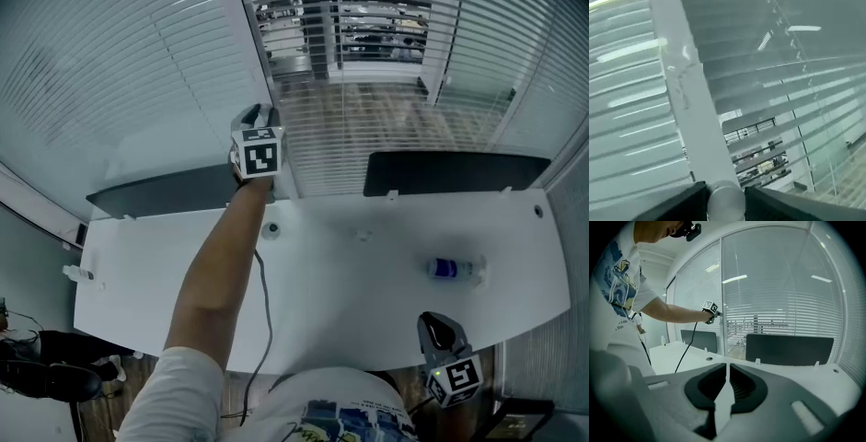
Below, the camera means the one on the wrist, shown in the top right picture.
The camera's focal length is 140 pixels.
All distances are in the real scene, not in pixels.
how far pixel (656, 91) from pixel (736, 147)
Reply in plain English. Roughly 10.3cm.
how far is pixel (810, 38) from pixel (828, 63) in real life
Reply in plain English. About 5.5cm apart.
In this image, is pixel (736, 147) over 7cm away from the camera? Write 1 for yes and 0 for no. 1
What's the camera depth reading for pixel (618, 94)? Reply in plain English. Maybe 13.3cm.
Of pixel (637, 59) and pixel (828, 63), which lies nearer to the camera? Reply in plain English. Closer: pixel (637, 59)
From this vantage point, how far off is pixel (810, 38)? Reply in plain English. Roughly 22.6cm.
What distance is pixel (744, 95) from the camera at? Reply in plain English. I'd say 16.9cm.
